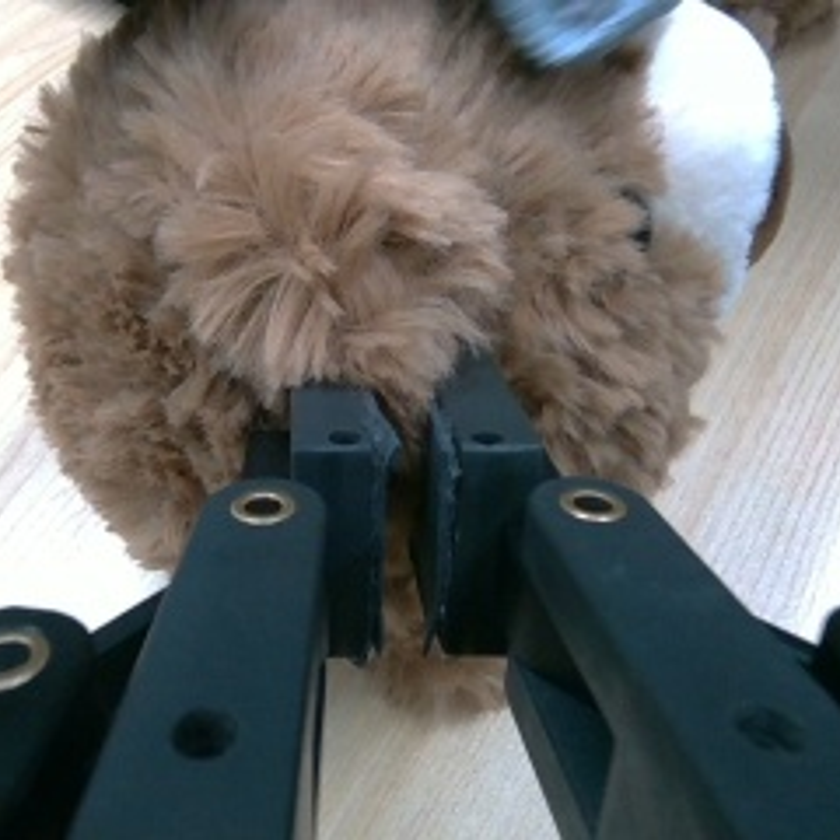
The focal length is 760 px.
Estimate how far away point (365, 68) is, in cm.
10.0
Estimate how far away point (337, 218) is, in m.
0.096
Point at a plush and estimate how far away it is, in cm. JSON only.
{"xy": [334, 201], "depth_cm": 9.6}
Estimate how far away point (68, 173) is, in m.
0.106
